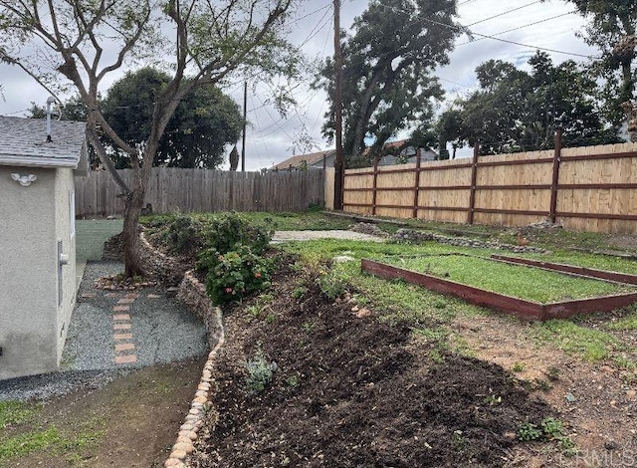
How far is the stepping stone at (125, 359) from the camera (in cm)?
575.2
